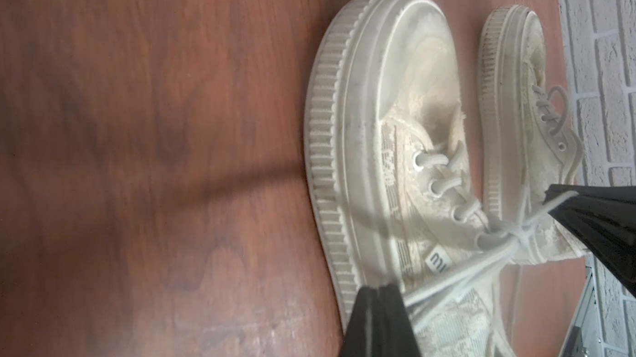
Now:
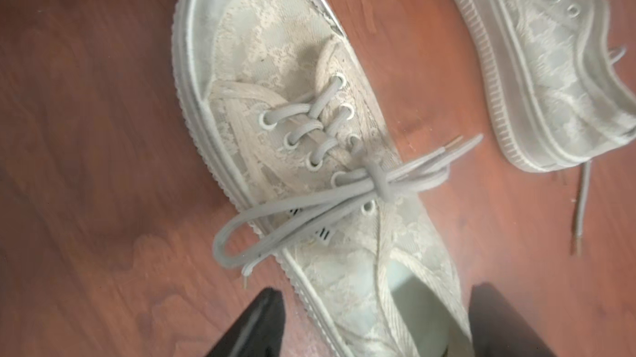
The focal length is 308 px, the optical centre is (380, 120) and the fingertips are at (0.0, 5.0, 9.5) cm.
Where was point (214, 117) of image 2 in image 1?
[382, 141]
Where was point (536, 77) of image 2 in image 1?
[535, 187]
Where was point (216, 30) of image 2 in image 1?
[410, 62]
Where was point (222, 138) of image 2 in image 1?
[383, 165]
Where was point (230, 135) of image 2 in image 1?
[392, 165]
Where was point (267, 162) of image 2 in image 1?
[416, 203]
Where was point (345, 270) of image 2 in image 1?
[465, 332]
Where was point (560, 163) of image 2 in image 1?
[531, 260]
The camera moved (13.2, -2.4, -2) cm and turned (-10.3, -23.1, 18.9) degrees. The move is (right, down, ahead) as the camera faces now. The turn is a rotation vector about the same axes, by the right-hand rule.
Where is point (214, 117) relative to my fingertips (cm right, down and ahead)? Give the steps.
Same point in image 1: (382, 141)
Lens distortion: small
With the camera's turn undone = (382, 141) rotated by (10.3, 23.1, -18.9) degrees = (510, 61)
Disparity in x = 510 − 214 = 296 px
Pixels from centre = 510 − 380 = 130 px
Depth = (focal length × move right − pixels from centre × move ahead) ÷ disparity = (308 × 13.2 − 130 × (-2)) ÷ 296 = (4065.6 − (-260)) ÷ 296 = 4325.6 ÷ 296 = 14.6 cm
Right of the camera = (x − centre x) × depth ÷ focal length = (214 − 380) × 14.6 ÷ 308 = -7.9 cm
Down from the camera = (y − centre y) × depth ÷ focal length = (117 − 120) × 14.6 ÷ 308 = -0.1 cm
Offset = (right, down, depth) − fingertips = (-7.9, -0.1, 14.6) − (0.0, 5.0, 9.5) = (-7.9, -5.1, 5.1) cm
Between the fingers? no
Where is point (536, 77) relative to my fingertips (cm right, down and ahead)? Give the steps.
Same point in image 1: (535, 187)
Lens distortion: small
With the camera's turn undone = (535, 187) rotated by (10.3, 23.1, -18.9) degrees = (750, 46)
Disparity in x = 750 − 536 = 214 px
Pixels from centre = 750 − 380 = 370 px
Depth = (focal length × move right − pixels from centre × move ahead) ÷ disparity = (308 × 13.2 − 370 × (-2)) ÷ 214 = (4065.6 − (-740)) ÷ 214 = 4805.6 ÷ 214 = 22.5 cm
Right of the camera = (x − centre x) × depth ÷ focal length = (536 − 380) × 22.5 ÷ 308 = 11.4 cm
Down from the camera = (y − centre y) × depth ÷ focal length = (77 − 120) × 22.5 ÷ 308 = -3.1 cm
Offset = (right, down, depth) − fingertips = (11.4, -3.1, 22.5) − (0.0, 5.0, 9.5) = (11.4, -8.1, 13.0) cm
Between the fingers? no
